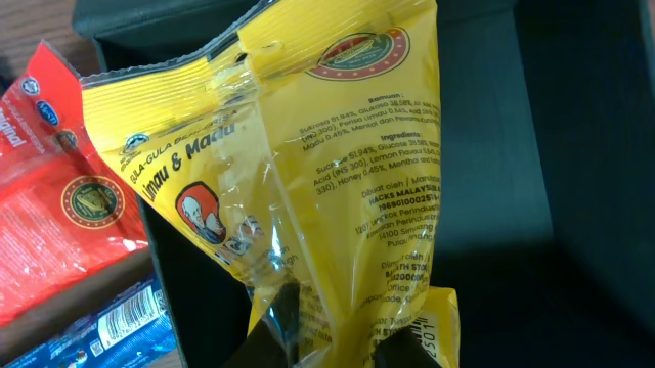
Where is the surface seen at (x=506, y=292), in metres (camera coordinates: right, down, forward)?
(0.106, 0.065, 0.199)

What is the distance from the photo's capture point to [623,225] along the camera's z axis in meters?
0.142

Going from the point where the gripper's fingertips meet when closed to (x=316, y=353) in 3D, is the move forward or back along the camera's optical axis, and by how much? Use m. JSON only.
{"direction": "back", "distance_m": 0.027}

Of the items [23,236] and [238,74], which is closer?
[238,74]

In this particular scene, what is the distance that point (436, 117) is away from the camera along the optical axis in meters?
0.083

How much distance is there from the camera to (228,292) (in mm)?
172

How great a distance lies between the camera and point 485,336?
18.0 cm

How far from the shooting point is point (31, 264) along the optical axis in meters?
0.173

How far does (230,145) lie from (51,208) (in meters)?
0.148

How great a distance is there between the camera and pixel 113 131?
10.5cm

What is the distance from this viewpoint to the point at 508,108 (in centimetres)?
19.2

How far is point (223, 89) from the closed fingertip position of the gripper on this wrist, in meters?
0.071

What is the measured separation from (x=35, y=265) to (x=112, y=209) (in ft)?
0.160

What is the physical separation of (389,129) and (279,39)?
0.163ft

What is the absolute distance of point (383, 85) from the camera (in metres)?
0.081

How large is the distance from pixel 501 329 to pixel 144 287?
193 mm

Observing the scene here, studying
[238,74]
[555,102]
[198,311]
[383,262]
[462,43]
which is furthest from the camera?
[462,43]

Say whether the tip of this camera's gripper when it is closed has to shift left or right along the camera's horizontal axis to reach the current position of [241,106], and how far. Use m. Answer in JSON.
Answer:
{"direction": "left", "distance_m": 0.022}

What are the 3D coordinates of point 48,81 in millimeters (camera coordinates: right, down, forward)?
(-147, -54, 171)

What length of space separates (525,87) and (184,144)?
0.615 ft

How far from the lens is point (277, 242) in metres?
0.077

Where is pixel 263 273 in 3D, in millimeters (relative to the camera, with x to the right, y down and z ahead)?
(-16, 22, 82)

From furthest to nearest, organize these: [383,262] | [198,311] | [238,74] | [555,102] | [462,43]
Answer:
[462,43]
[555,102]
[198,311]
[238,74]
[383,262]

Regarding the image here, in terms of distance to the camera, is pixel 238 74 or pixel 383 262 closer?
pixel 383 262

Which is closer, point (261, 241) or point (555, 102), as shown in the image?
point (261, 241)

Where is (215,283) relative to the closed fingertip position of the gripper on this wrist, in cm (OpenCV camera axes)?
(-5.5, 1.5, 6.6)

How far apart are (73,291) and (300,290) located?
21.6cm
